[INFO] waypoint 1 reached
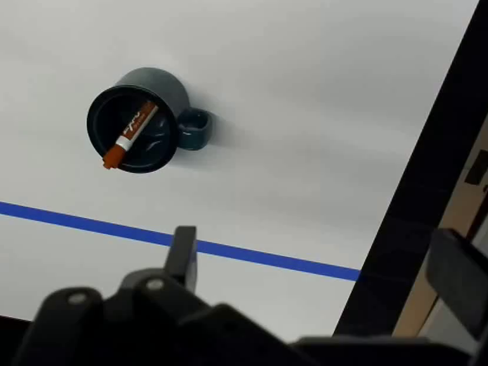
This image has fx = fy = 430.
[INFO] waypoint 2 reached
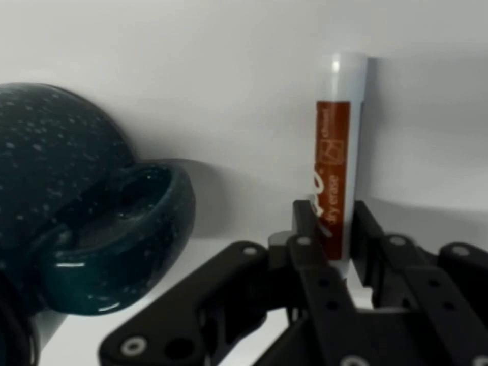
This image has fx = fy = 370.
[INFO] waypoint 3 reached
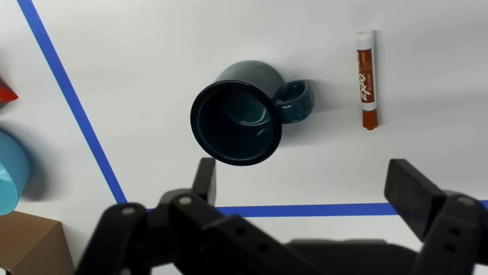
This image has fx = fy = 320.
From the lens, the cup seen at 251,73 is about 35 centimetres away.
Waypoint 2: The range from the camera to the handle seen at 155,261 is 13 centimetres.
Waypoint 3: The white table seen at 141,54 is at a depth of 43 centimetres.
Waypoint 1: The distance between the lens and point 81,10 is 50 centimetres.
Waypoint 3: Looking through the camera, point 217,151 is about 37 centimetres away.
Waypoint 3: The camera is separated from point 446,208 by 11 centimetres.
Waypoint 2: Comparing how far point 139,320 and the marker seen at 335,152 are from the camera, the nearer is point 139,320.
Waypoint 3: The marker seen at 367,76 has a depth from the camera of 37 centimetres.
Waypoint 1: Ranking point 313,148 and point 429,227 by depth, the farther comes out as point 429,227.
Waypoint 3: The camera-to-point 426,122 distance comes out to 39 centimetres.
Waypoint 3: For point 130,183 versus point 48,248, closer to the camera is point 130,183.
